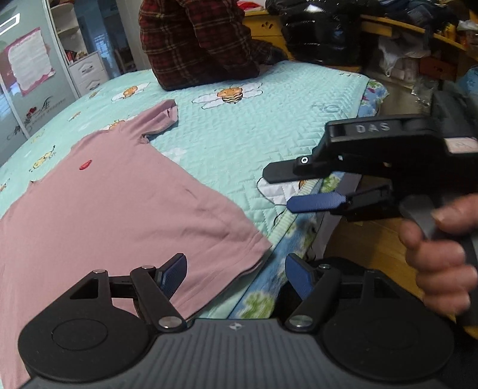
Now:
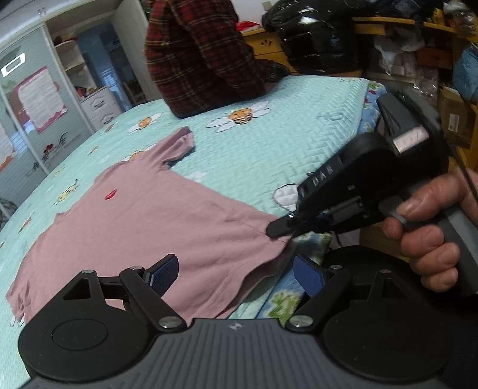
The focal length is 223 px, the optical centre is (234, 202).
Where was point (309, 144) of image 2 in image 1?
[301, 134]
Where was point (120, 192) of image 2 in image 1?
[95, 163]
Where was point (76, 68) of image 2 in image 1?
[70, 31]
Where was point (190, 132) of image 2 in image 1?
[175, 105]
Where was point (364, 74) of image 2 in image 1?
[362, 71]
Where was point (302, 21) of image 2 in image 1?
[307, 9]
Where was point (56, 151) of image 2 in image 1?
[38, 115]
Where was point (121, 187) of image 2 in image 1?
[97, 158]
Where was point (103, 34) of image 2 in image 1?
[102, 1]
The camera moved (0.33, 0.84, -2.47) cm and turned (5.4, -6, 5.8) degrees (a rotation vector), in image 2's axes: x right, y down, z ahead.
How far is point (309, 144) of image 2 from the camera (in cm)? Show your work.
In image 1: (301, 134)
Lens distortion: too large to triangulate
Depth by eye ≈ 36.4 cm
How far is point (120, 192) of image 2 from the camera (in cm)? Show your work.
In image 1: (95, 163)
Lens distortion: too large to triangulate
Depth by eye ≈ 47.7 cm
